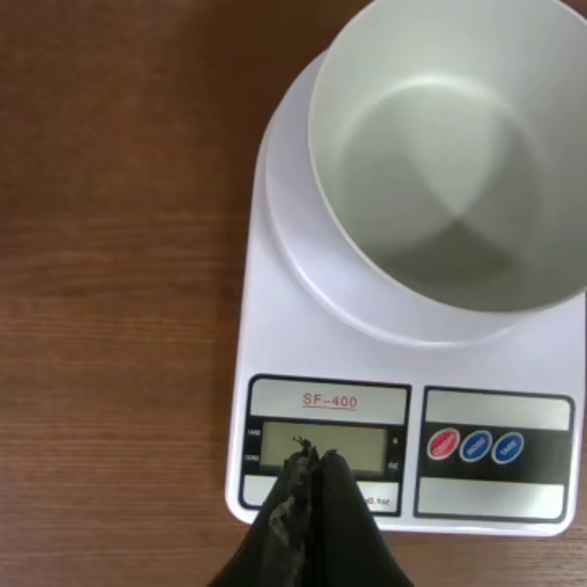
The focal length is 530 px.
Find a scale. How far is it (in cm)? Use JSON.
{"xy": [441, 398], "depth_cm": 22.6}
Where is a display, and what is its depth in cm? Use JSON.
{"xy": [361, 442], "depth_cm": 22.3}
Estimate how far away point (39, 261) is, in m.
0.24
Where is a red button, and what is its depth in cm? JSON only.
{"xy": [444, 442], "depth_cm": 22.6}
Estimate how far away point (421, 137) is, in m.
0.22
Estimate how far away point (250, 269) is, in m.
0.22
